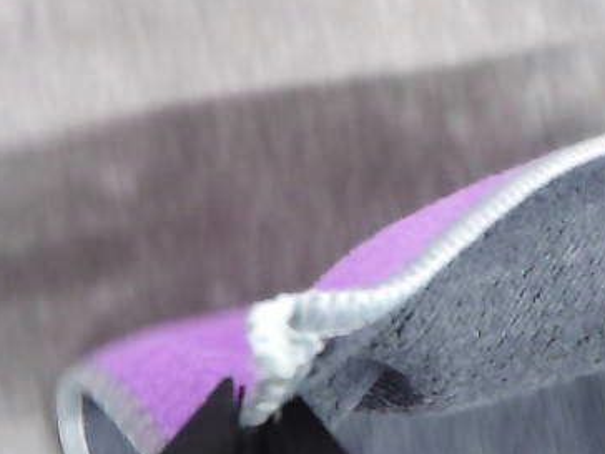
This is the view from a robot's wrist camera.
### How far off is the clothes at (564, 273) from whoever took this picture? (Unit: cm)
19.0 centimetres

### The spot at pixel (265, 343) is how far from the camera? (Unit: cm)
9.9 centimetres

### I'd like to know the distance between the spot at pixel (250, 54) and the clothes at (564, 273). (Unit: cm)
11.3 centimetres

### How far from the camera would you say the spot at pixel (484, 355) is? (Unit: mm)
190 millimetres

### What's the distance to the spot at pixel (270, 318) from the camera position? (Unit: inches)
3.9 inches

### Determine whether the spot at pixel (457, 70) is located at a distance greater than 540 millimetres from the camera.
no

